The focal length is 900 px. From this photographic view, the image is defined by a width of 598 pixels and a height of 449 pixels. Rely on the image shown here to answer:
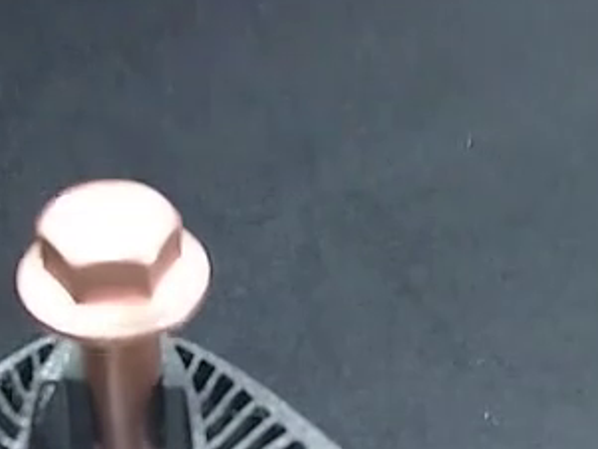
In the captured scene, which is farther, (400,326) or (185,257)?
(400,326)

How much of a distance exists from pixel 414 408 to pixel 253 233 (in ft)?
0.25

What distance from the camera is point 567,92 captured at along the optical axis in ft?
1.36

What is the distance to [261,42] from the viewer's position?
347 mm

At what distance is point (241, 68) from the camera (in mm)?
337

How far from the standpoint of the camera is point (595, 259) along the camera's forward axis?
0.38 metres

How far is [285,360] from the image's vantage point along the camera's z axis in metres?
0.29

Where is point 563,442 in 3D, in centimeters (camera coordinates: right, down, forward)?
(9.0, 7.5, 32.5)

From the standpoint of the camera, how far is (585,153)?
402mm

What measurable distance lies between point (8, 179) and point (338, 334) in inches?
4.65

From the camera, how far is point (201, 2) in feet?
1.13

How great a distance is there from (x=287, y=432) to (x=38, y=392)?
31mm

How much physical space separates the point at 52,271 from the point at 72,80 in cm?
21.4

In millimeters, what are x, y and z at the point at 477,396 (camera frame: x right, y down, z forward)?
(60, 58, 317)

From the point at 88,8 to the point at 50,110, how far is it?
4.8 cm

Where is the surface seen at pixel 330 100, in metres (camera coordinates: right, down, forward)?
(0.012, -0.048, 0.349)

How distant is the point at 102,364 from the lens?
106 mm

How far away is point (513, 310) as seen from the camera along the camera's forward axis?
0.34 meters

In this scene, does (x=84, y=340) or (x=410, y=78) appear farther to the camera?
(x=410, y=78)

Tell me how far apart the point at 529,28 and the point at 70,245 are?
36.3 cm

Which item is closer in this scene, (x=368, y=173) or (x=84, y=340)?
(x=84, y=340)
